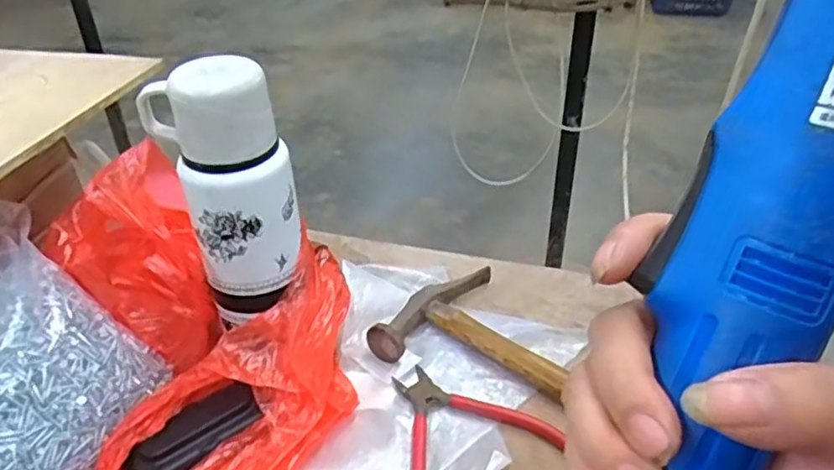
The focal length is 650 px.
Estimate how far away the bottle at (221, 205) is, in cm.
45.0
